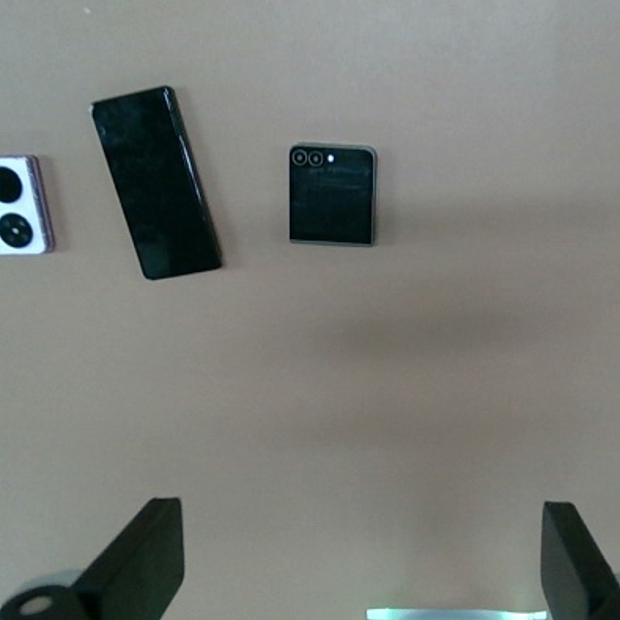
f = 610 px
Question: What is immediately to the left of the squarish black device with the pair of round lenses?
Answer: A long black phone-like slab.

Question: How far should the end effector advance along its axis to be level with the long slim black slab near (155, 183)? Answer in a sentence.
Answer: Ignoring sideways offset, the long slim black slab near (155, 183) is ahead of the fingertips along the gripper's axis by 36.1 cm.

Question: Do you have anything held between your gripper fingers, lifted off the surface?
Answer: No.

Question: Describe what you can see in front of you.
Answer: A plain beige-brown surface holds a few phone-like devices, including a long black one, a squarish black one with two round lenses, and a whitish one cut off at the left edge. Two dark gripper fingers show at the bottom corners, and a shiny pale strip is partly visible at the bottom edge.

